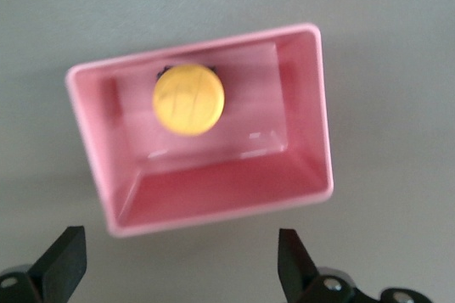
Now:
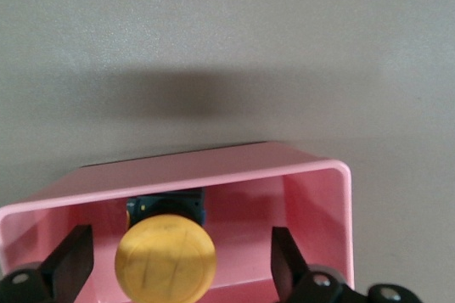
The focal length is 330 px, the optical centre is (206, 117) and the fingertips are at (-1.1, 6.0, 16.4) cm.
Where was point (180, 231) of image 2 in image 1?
[197, 73]
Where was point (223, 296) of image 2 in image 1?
[237, 166]
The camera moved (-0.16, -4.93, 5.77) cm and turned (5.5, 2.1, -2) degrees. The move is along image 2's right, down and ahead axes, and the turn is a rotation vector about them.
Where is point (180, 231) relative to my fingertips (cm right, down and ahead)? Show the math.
Same point in image 1: (197, 73)
Lens distortion: small
Corrected for the turn = (197, 73) rotated by (-5.5, -2.1, 2) degrees = (186, 104)
Parallax in y = 104 - 231 = -127 px
Pixels from centre = 104 - 117 = -13 px
Depth = (focal length · move down - pixels from centre · move ahead) / parallax = (330 · (-4.93) - (-13) · 5.77) / (-127) = (-1626.9 - (-75.01)) / (-127) = -1551.89 / (-127) = 12.2 cm
Right of the camera = (x - centre x) · depth / focal length = (180 - 206) · 12.2 / 330 = -1.0 cm
Down from the camera = (y - centre y) · depth / focal length = (231 - 117) · 12.2 / 330 = 4.2 cm
Offset = (right, down, depth) - fingertips = (-1.0, 4.2, 12.2) - (-1.1, 6.0, 16.4) = (0.1, -1.8, -4.2) cm
Between the fingers? no
